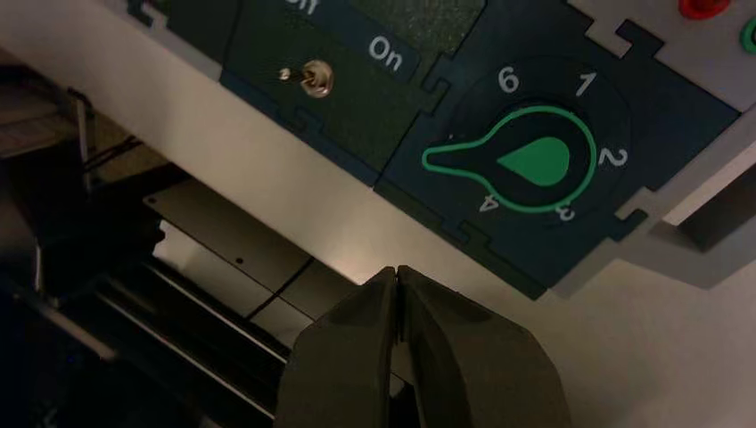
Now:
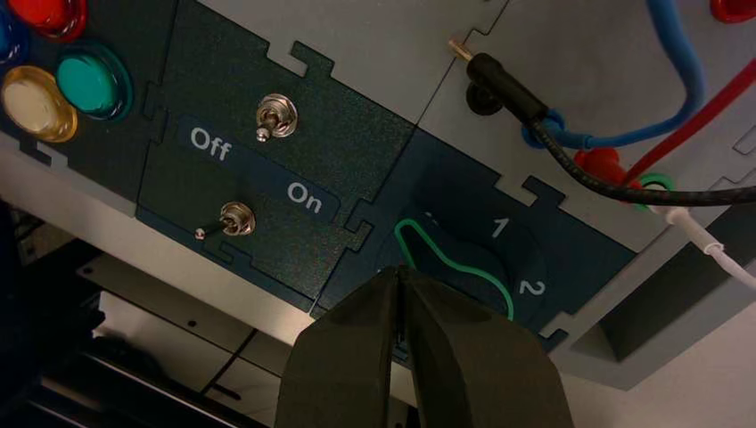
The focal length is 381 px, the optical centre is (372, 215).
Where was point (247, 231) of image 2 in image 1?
[323, 93]
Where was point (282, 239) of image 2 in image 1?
[356, 102]
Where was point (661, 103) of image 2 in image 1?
out of view
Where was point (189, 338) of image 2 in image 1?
[235, 274]
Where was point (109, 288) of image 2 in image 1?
[168, 218]
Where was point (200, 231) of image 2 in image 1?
[284, 71]
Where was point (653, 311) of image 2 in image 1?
[750, 196]
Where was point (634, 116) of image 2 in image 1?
out of view
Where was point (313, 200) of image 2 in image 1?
[394, 56]
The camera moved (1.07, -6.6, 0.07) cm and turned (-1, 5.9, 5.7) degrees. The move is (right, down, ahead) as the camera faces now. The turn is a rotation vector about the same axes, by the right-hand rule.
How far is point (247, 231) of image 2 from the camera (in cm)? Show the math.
Match in image 1: (323, 93)
Lens distortion: small
With the camera's turn undone = (323, 93) rotated by (1, -5.9, -5.7) degrees = (269, 91)
Shift in y = 91 - 231 = -140 px
Pixels from centre = 91 - 215 = -124 px
Depth = (focal length · move down - pixels from centre · move ahead) / shift = (381 · (-6.6) - (-124) · 0.07) / (-140) = (-2514.6 - (-8.68)) / (-140) = -2505.92 / (-140) = 17.9 cm
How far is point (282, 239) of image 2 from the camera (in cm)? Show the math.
Match in image 1: (356, 102)
Lens distortion: small
With the camera's turn undone = (356, 102) rotated by (1, -5.9, -5.7) degrees = (305, 98)
Shift in y = 98 - 239 = -141 px
Pixels from centre = 98 - 215 = -117 px
Depth = (focal length · move down - pixels from centre · move ahead) / shift = (381 · (-6.6) - (-117) · 0.07) / (-141) = (-2514.6 - (-8.19)) / (-141) = -2506.41 / (-141) = 17.8 cm
